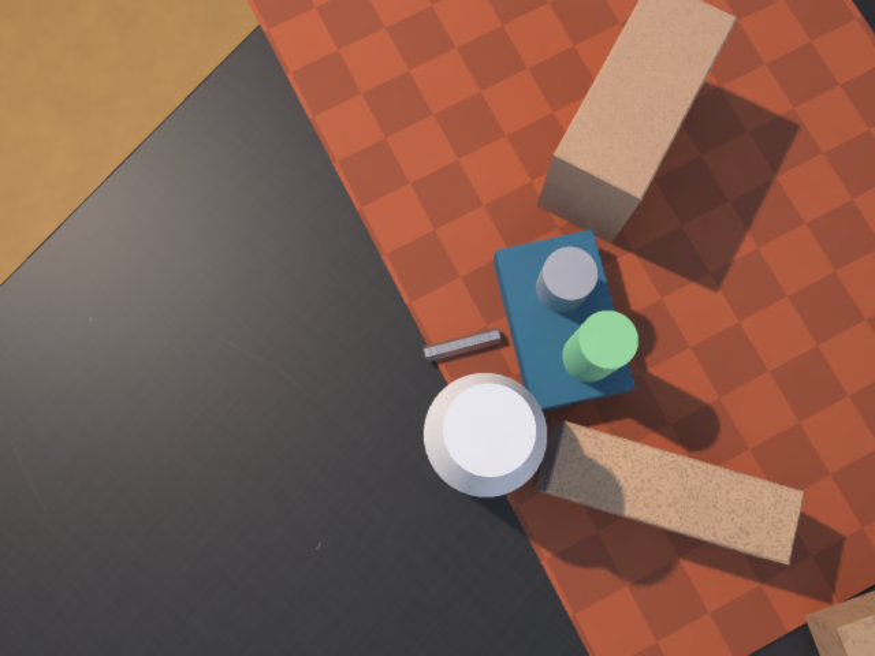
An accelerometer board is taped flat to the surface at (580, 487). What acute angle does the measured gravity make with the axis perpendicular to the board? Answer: 0 degrees
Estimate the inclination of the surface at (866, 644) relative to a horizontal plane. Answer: 0 degrees
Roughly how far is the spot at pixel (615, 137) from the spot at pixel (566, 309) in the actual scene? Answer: 7 centimeters
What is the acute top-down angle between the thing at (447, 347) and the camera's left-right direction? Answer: 14 degrees
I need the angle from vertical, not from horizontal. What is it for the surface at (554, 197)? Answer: 0 degrees
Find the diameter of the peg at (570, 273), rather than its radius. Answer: 2 centimeters
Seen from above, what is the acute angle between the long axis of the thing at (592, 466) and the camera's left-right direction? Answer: 17 degrees
